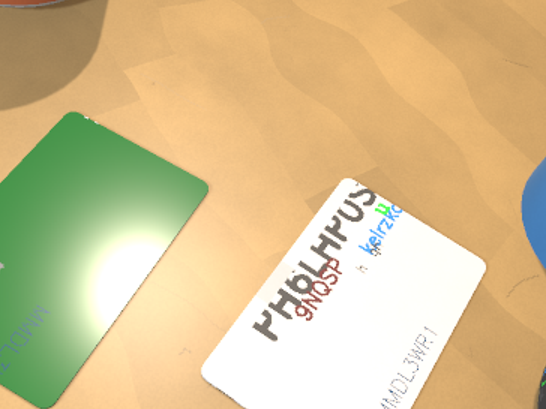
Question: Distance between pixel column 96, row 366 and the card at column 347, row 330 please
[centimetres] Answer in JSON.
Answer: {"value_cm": 7.2}

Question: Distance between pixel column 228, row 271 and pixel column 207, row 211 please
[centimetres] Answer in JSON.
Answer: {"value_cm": 2.2}

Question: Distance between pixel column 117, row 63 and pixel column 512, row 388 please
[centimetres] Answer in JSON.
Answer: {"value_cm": 16.6}

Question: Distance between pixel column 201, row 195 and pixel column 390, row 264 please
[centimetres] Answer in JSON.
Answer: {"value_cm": 6.3}

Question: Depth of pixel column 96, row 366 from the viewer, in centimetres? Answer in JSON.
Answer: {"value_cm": 19.4}

